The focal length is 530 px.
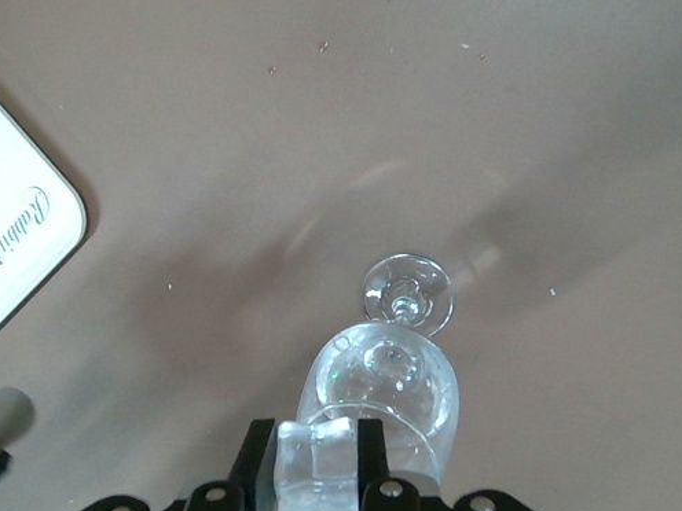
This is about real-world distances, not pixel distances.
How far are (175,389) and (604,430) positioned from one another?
1.179 ft

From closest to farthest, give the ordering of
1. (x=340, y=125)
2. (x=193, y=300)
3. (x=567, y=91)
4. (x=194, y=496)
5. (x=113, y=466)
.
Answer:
(x=194, y=496), (x=567, y=91), (x=340, y=125), (x=193, y=300), (x=113, y=466)

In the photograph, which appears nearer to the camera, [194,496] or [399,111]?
[194,496]

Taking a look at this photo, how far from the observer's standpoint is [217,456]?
492 mm

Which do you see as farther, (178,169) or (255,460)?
(178,169)

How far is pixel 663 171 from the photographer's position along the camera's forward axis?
1.117 ft

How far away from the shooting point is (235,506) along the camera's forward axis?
0.369 ft

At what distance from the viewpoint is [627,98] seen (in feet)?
1.093

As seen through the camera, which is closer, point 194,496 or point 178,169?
point 194,496

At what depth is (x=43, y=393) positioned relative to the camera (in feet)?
1.700

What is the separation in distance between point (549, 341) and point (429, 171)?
15.4 centimetres

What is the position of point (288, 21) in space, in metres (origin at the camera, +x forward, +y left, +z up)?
(0.367, 0.036, 0.162)

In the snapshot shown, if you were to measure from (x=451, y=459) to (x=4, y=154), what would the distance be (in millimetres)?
452

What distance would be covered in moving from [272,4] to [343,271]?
0.197m

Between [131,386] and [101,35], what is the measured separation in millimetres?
301

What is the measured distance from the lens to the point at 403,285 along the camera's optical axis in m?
0.400

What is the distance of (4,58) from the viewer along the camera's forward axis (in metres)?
0.424

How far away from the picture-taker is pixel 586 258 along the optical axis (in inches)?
14.47

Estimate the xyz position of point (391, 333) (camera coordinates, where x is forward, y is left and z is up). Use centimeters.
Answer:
(17.9, -1.7, -2.6)

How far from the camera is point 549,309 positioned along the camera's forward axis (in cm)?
38.3

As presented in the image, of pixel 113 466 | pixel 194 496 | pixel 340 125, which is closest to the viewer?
pixel 194 496

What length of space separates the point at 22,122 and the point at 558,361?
1.529 feet

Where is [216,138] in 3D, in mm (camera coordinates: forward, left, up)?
(404, 94, 89)
